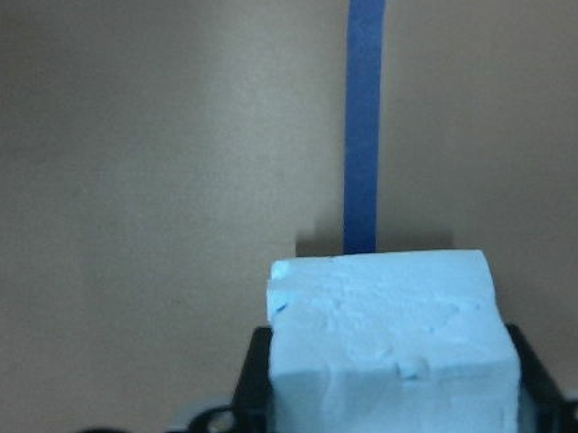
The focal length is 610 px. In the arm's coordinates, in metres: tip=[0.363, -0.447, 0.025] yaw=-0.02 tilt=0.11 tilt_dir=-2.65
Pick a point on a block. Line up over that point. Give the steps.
Block: at (394, 358)
Where the gripper would land: (385, 358)
Error right in the picture ≈ 0.003 m
Error up in the picture ≈ 0.012 m
Picture right, in the arm's axes = (cos(yaw), sin(yaw)) = (cos(-0.02), sin(-0.02)) = (1.000, -0.020)
Picture up, in the arm's axes = (-sin(yaw), cos(yaw)) = (0.020, 1.000)
Move = error right × picture right + error up × picture up = 0.003 × (1.000, -0.020) + 0.012 × (0.020, 1.000) = (0.003, 0.012) m
Target = tip + move = (0.363, -0.447) + (0.003, 0.012) = (0.366, -0.435) m
Length of the move = √(0.003² + 0.012²) = 0.012 m
Already lined up (within 0.02 m)? 0.012 < 0.02, so yes
